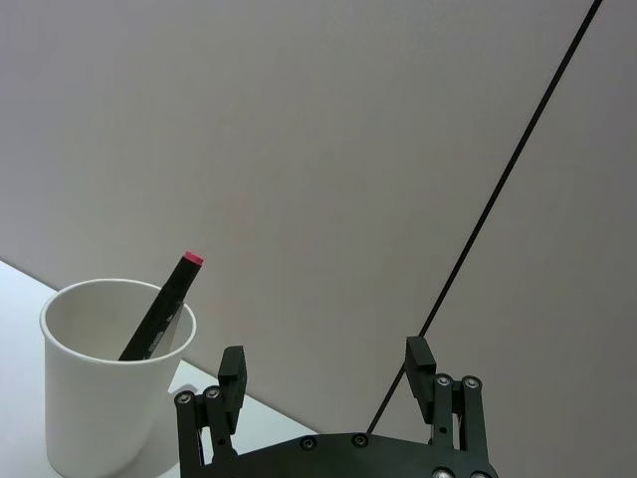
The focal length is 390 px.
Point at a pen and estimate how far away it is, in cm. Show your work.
Pixel: (164, 314)
Edge pixels: (152, 304), (174, 317)
Size in pixels = √((174 - 152)² + (317 - 304)²) = 26 px
Real size ≈ 1.7 cm
Depth = focal length · real size / size in pixels = 390 · 1.7 / 26 = 25.5 cm
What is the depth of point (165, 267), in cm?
37.2
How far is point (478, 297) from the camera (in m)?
0.283
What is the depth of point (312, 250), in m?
0.317
